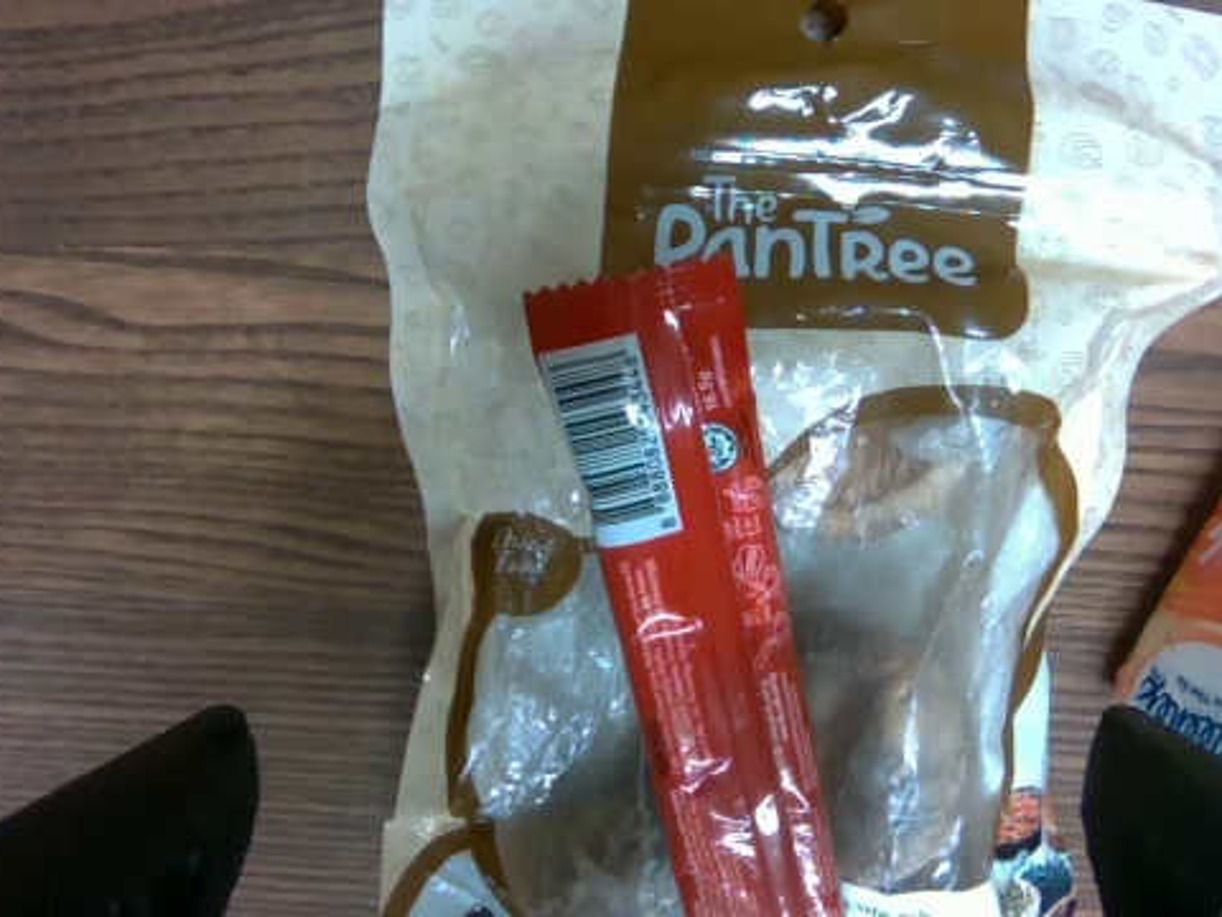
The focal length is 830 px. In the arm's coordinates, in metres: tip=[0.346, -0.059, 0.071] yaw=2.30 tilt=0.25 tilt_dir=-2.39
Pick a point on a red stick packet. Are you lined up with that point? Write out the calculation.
Red stick packet: at (693, 612)
Where the gripper would land: (653, 610)
Gap right in the picture ≈ 0.006 m
Gap up in the picture ≈ 0.000 m
Picture right, in the arm's axes = (cos(yaw), sin(yaw)) = (cos(2.30), sin(2.30)) = (-0.666, 0.746)
Picture up, in the arm's axes = (-sin(yaw), cos(yaw)) = (-0.746, -0.666)
Move = gap right × picture right + gap up × picture up = 0.006 × (-0.666, 0.746) + 0.000 × (-0.746, -0.666) = (-0.004, 0.004) m
Target = tip + move = (0.346, -0.059) + (-0.004, 0.004) = (0.342, -0.055) m
Distance to move = √((-0.004)² + 0.004²) = 0.006 m
Lined up (within 0.02 m)? 0.006 < 0.02, so yes
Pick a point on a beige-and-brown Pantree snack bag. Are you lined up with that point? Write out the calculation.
Beige-and-brown Pantree snack bag: at (861, 281)
Where the gripper would land: (653, 610)
Gap right in the picture ≈ 0.033 m
Gap up in the picture ≈ 0.054 m
Picture right, in the arm's axes = (cos(yaw), sin(yaw)) = (cos(2.30), sin(2.30)) = (-0.666, 0.746)
Picture up, in the arm's axes = (-sin(yaw), cos(yaw)) = (-0.746, -0.666)
Move = gap right × picture right + gap up × picture up = 0.033 × (-0.666, 0.746) + 0.054 × (-0.746, -0.666) = (-0.062, -0.011) m
Target = tip + move = (0.346, -0.059) + (-0.062, -0.011) = (0.284, -0.070) m
Distance to move = √((-0.062)² + (-0.011)²) = 0.063 m
Lined up (within 0.02 m)? 0.063 ≥ 0.02, so no
